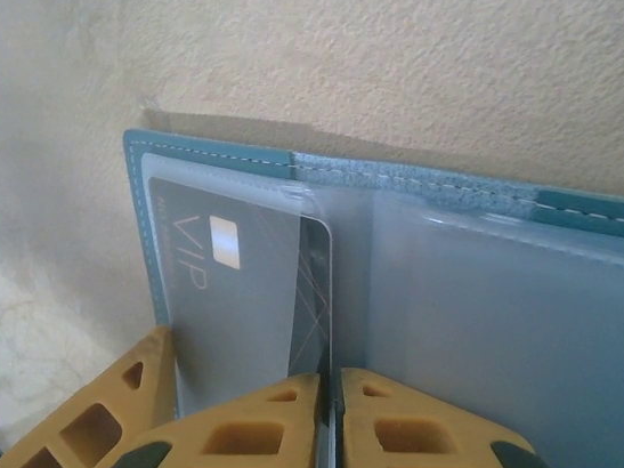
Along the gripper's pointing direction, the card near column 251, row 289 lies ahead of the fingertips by 0.6 inches.
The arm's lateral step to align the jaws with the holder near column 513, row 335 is 1.1 inches to the right.
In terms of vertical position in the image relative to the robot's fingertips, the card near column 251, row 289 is further up.
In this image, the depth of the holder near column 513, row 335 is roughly 2.7 inches.
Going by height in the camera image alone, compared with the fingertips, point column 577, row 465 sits lower.
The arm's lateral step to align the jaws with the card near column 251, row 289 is 0.7 inches to the left.
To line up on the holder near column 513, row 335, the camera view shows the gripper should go up.
